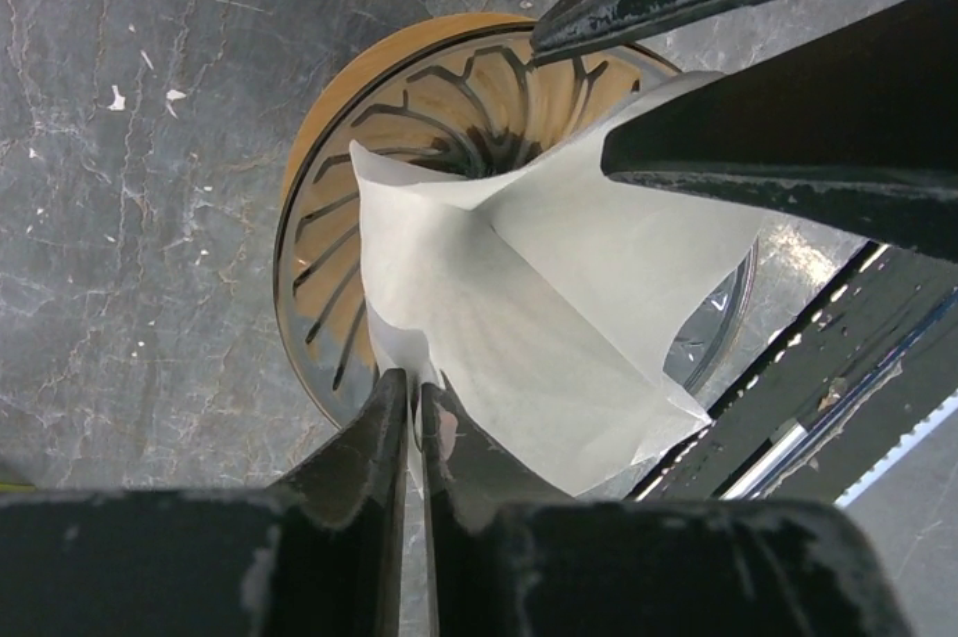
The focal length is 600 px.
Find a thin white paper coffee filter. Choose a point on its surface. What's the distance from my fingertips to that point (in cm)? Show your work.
Where the fingertips would meet: pixel (411, 381), depth ≈ 14.9 cm
Thin white paper coffee filter: pixel (542, 269), depth ≈ 14.9 cm
Forward = object depth - fingertip depth = 14.9 - 14.9 = 0.0 cm
Right of the fingertips ≈ 3.3 cm
Down from the fingertips ≈ -2.8 cm
Total distance = √(forward² + right² + down²) = √(0.0² + 3.3² + (-2.8)²) = 4.3 cm
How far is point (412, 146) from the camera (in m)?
0.131
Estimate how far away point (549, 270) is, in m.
0.149
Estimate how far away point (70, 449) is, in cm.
32.5
